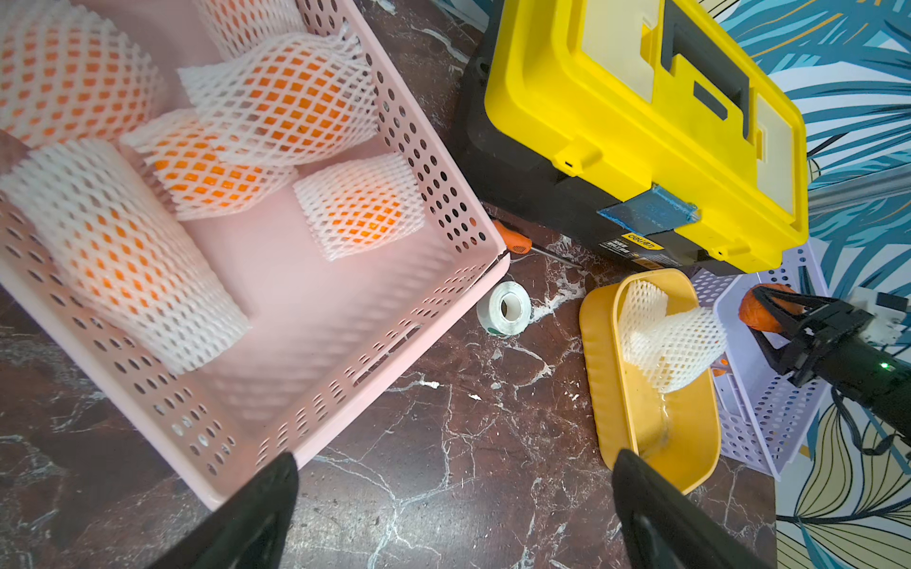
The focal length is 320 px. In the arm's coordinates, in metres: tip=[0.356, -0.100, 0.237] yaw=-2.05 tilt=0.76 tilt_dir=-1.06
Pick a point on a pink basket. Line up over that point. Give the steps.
Pink basket: pixel (344, 383)
Where the gripper would land: (360, 393)
Offset right in the image ~ -0.005 m
Offset up in the image ~ 0.001 m
Image right, in the arm's axes = (cos(yaw), sin(yaw)) = (cos(-2.05), sin(-2.05)) = (-0.461, -0.887)
Image up, in the arm's axes = (-sin(yaw), cos(yaw)) = (0.887, -0.461)
Move = offset right * image right + offset up * image up = -0.005 * (-0.461, -0.887) + 0.001 * (0.887, -0.461) = (0.003, 0.004) m
New position = tip + move = (0.356, -0.100) + (0.003, 0.004) = (0.359, -0.096) m
Length of the move = sqrt(0.003**2 + 0.004**2) = 0.005 m
Already lined up (within 0.02 m)? 0.005 < 0.02, so yes
